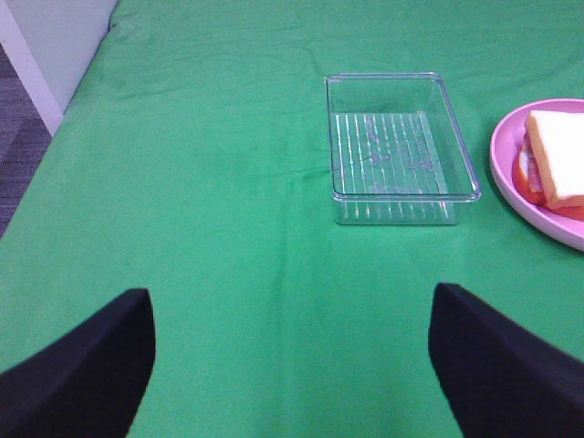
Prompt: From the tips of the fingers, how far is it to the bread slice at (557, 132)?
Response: ~17.2in.

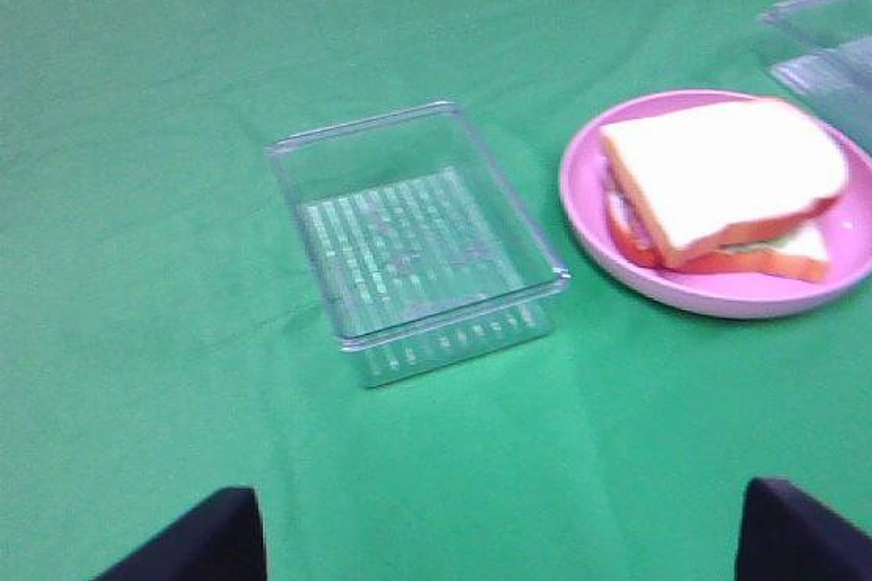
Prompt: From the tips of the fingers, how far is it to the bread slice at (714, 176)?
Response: ~16.2in.

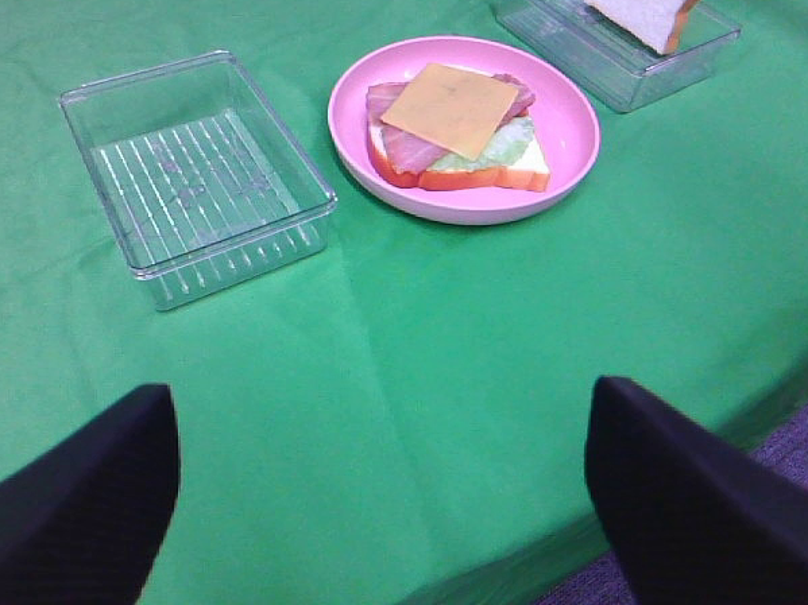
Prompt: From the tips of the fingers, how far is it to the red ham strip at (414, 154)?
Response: ~15.3in.

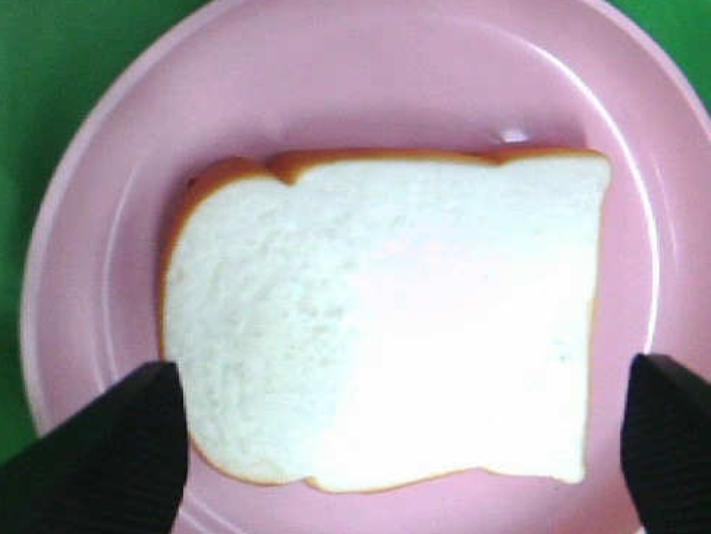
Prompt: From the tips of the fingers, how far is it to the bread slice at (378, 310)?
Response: ~3.4in.

